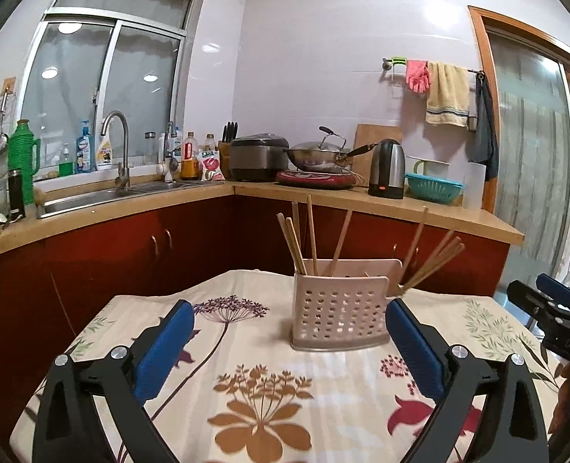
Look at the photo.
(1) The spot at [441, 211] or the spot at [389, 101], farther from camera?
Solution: the spot at [389, 101]
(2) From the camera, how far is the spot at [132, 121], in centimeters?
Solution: ~114.1 cm
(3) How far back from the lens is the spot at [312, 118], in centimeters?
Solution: ~133.9 cm
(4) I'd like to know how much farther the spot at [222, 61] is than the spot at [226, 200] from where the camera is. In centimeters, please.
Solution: ~40.8 cm
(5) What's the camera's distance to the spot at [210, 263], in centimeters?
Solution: ~96.4 cm
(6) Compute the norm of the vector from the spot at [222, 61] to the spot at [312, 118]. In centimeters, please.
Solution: ~85.3 cm
